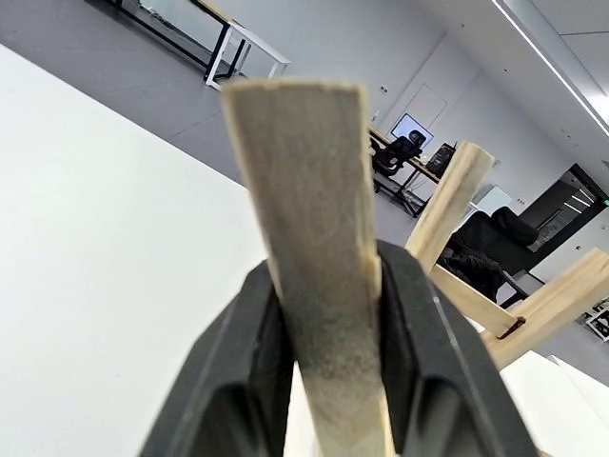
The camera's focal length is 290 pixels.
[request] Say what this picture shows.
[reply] A black gripper holds a flat piece of wood above a white surface in a room with office furniture.
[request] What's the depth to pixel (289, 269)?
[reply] Maybe 2.5 inches.
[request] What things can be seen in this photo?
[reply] Gripper, wooden pieces, white surface, desks, office chairs, monitor
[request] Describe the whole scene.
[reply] The view is tilted, with a black two-fingered gripper holding a flat wooden piece over a white surface. To the right are more pieces of light wood, some joined together. Behind them is a room with white walls, a grey floor, desks, black chairs and a lit screen.
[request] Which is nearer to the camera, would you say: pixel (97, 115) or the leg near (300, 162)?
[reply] The leg near (300, 162), it seems.
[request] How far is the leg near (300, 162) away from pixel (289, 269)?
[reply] Around 0.9 inches.
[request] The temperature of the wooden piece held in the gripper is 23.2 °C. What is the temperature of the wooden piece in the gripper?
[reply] 23.2 °C
